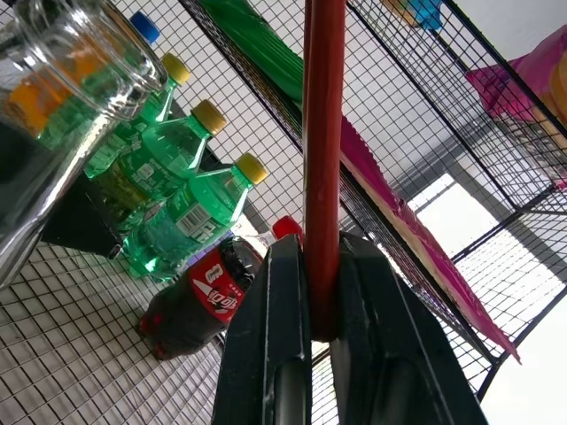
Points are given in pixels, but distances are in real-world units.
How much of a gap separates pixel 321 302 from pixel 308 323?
0.036 feet

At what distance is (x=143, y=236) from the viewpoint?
1.059 ft

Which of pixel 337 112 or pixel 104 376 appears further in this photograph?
pixel 104 376

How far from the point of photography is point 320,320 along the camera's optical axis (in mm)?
75

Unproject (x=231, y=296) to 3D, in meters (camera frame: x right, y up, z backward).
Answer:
(-0.037, -0.064, -0.261)

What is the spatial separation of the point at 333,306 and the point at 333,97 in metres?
0.044

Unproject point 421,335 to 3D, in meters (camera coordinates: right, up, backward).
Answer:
(0.025, -0.022, -0.061)

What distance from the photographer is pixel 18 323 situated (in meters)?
0.200

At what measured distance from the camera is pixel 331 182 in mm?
73

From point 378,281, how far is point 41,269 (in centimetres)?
25.3

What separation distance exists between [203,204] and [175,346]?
118 mm

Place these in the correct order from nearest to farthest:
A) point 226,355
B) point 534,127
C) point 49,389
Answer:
point 226,355, point 49,389, point 534,127

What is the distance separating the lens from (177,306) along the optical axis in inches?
10.54

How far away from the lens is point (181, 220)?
12.12 inches

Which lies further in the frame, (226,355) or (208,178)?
(208,178)

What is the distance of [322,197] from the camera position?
0.240 ft

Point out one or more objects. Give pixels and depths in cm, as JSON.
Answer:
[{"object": "red bottle opener", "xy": [322, 150], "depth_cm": 7.3}]

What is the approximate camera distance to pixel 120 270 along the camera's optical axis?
314mm
